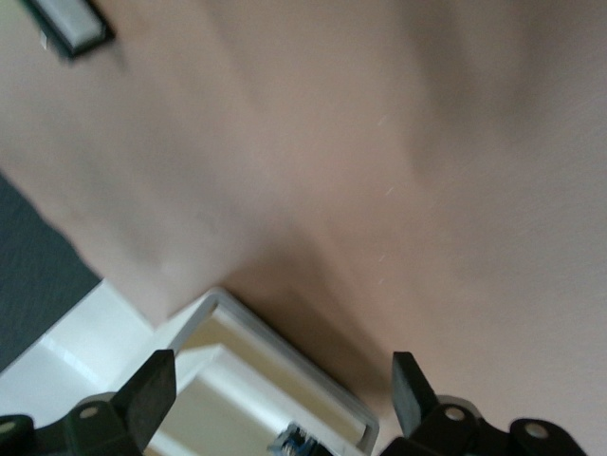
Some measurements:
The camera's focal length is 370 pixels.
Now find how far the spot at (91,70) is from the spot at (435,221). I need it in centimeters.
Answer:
26.8 cm.
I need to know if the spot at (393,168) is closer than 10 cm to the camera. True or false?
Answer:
False.
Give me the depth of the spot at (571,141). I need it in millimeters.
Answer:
140 mm.
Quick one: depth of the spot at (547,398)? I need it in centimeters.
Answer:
25.8 cm.
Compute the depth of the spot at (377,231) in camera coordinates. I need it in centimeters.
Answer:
23.1 cm.
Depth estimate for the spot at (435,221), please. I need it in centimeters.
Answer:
20.1 cm.
